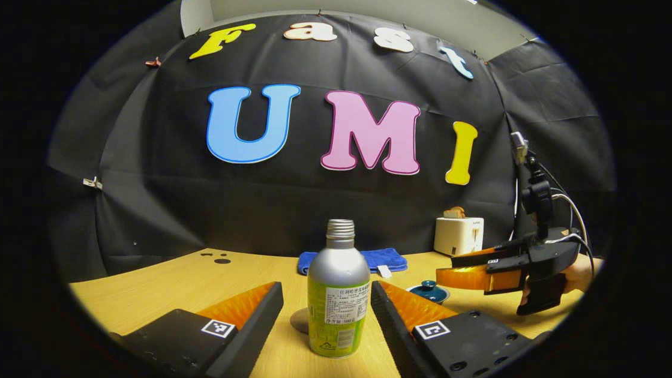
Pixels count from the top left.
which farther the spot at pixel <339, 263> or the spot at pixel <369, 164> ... spot at pixel <369, 164>
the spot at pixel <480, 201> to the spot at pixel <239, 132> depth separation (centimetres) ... 11.0
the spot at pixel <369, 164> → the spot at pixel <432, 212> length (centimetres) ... 33.4
